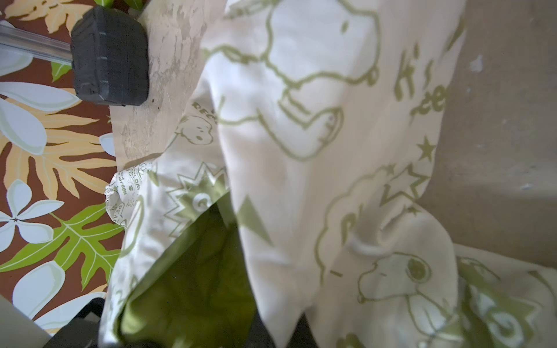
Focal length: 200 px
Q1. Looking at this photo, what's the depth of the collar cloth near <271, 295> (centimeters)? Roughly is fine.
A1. 7 cm

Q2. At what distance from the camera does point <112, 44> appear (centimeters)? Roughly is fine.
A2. 31 cm

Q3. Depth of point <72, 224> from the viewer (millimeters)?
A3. 503 mm

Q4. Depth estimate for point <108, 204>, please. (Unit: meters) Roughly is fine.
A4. 0.45 m

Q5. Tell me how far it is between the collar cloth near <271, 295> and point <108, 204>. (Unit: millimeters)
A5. 548 mm

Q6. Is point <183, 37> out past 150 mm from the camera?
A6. yes

